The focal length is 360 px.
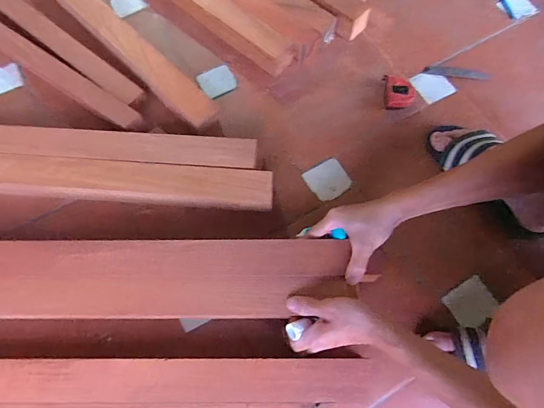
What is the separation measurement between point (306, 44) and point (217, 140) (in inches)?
10.80

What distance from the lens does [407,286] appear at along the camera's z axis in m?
0.603

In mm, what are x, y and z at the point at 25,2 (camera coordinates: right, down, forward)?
(-523, -427, 761)

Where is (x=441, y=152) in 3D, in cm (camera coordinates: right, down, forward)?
(30.3, -9.2, 64.3)

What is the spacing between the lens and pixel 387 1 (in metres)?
0.795

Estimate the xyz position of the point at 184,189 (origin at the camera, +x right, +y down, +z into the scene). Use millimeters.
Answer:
(-146, -23, 596)

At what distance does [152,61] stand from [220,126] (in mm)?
186

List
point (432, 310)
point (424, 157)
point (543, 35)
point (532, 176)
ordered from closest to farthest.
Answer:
point (532, 176) < point (432, 310) < point (424, 157) < point (543, 35)

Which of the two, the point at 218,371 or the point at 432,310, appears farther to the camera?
the point at 432,310

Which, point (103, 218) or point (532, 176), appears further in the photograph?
point (103, 218)

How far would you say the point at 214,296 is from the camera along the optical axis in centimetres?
51.5

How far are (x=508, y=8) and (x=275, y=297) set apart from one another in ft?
2.730

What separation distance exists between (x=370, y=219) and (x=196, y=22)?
0.571m

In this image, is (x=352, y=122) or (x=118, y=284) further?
(x=352, y=122)

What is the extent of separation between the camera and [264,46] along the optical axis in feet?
2.302

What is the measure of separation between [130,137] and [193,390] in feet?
1.362

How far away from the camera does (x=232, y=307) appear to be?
51.2cm

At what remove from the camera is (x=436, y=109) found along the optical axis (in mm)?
715

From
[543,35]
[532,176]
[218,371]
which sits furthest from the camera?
[543,35]

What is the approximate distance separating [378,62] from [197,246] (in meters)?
0.543

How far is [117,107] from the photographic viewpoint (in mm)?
665

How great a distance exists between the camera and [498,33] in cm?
78.1

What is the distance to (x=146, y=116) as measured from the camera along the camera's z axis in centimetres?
66.3
